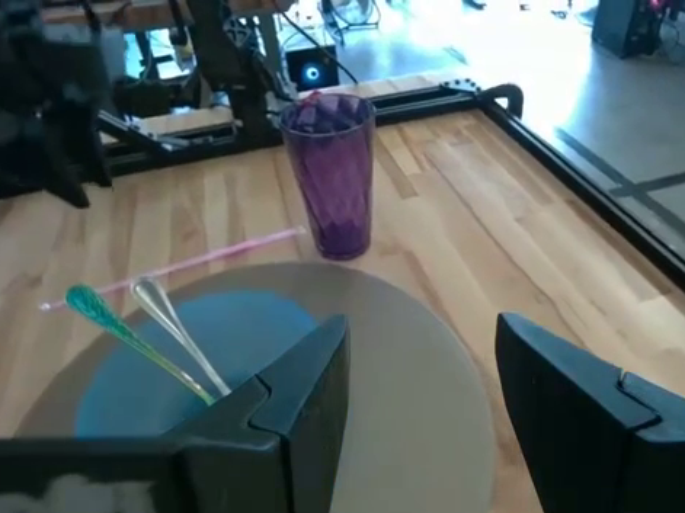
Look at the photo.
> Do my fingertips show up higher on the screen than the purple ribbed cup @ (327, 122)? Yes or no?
no
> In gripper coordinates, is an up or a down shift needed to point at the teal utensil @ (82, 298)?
down
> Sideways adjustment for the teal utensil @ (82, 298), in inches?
left: 9.5 inches
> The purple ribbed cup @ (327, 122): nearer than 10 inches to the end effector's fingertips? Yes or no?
no
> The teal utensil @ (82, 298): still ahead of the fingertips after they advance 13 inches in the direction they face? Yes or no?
no
